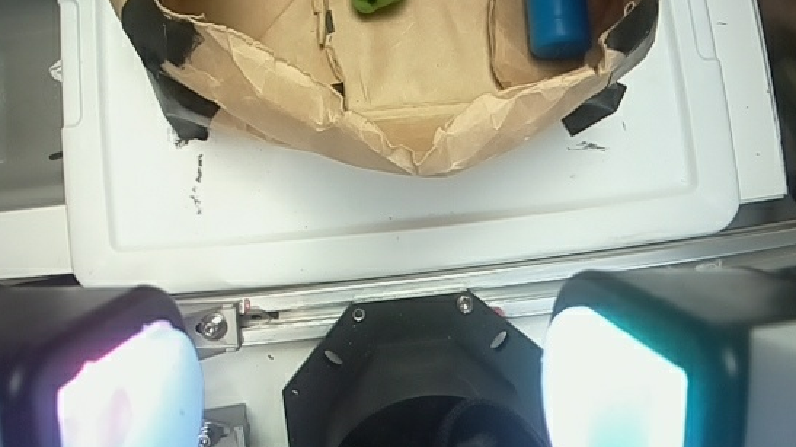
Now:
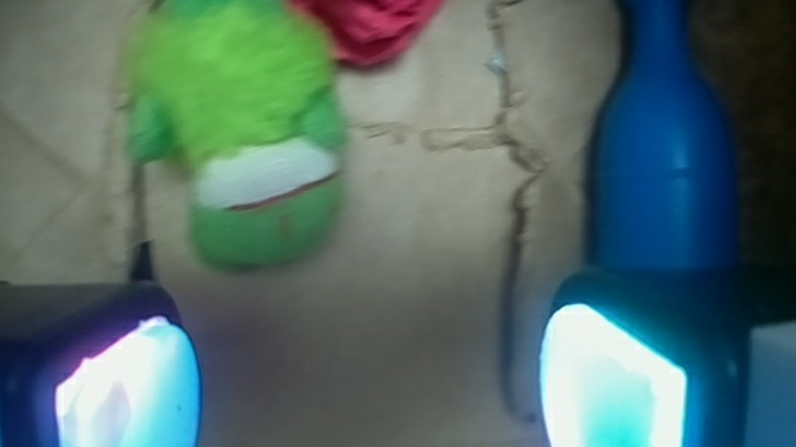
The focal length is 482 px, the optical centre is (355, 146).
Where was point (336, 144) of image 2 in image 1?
out of view
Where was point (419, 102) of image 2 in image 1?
out of view
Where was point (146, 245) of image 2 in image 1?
[329, 11]
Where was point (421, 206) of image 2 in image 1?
out of view
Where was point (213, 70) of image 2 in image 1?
out of view
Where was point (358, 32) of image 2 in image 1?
out of view
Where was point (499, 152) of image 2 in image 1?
out of view
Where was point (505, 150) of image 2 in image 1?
out of view
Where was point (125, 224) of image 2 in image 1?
[320, 4]
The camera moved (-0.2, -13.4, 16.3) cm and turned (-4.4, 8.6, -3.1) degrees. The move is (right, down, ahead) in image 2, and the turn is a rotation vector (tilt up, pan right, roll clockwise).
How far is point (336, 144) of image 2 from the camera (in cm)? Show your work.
In image 1: out of view, so can't triangulate
Depth ≈ 10.6 cm
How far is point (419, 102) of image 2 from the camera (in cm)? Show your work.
In image 1: out of view, so can't triangulate
Depth ≈ 13.5 cm
